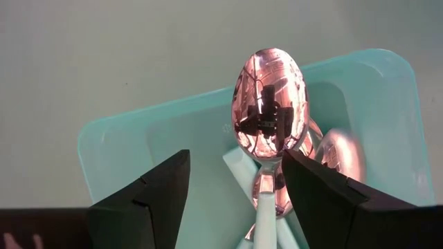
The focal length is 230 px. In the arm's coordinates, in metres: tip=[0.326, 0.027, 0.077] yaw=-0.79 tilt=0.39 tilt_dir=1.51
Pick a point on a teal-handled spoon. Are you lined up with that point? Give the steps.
Teal-handled spoon: at (269, 110)
Going straight down, the gripper lands at: (246, 156)
Gap right in the image ≈ 0.012 m
Gap up in the image ≈ 0.025 m
Image right, in the arm's axes = (cos(yaw), sin(yaw)) = (cos(-0.79), sin(-0.79)) = (0.704, -0.710)
Image up, in the arm's axes = (-sin(yaw), cos(yaw)) = (0.710, 0.704)
Move = gap right × image right + gap up × image up = 0.012 × (0.704, -0.710) + 0.025 × (0.710, 0.704) = (0.026, 0.009) m
Goal = tip + move = (0.326, 0.027) + (0.026, 0.009) = (0.352, 0.036) m
Distance to move = √(0.026² + 0.009²) = 0.028 m
Lined up (within 0.02 m)? 0.028 ≥ 0.02, so no
